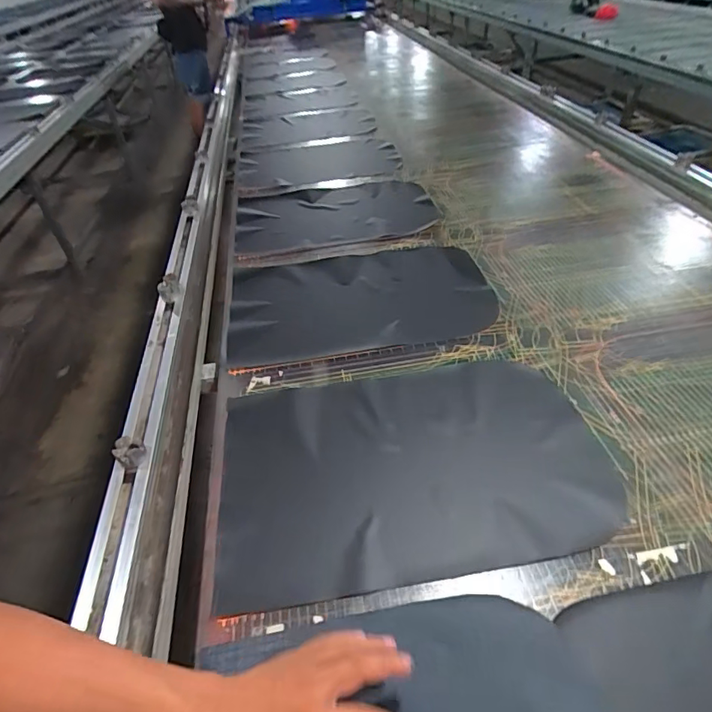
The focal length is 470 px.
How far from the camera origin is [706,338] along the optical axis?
0.804m

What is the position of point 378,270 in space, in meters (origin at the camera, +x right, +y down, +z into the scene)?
(0.049, -0.185, 1.017)

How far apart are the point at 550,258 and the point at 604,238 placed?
17.8cm

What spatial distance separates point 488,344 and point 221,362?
469 mm

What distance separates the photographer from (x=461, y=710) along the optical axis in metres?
0.439

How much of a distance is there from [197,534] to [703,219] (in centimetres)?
129.4

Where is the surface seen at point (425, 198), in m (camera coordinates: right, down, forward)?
(0.194, -0.437, 1.305)

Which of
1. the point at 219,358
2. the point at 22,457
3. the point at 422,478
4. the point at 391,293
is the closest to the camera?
the point at 422,478

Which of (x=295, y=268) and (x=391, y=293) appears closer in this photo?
(x=391, y=293)

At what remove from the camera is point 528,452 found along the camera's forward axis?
652 mm

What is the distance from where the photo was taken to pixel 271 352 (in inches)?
32.85

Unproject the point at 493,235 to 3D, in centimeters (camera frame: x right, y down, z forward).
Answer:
(32.7, -28.5, 111.6)

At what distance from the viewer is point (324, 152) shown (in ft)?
5.679

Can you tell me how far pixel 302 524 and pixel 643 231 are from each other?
1.033m

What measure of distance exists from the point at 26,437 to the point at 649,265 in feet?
6.378

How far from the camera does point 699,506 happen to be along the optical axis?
1.873 feet

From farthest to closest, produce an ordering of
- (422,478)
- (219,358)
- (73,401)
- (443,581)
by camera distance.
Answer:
(73,401)
(219,358)
(422,478)
(443,581)

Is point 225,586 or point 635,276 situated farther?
point 635,276

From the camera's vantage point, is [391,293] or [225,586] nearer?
[225,586]

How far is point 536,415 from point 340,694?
462 millimetres

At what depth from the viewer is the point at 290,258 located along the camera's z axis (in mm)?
1069

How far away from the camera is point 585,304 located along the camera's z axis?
888 mm

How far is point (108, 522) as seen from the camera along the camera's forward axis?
58.4 centimetres
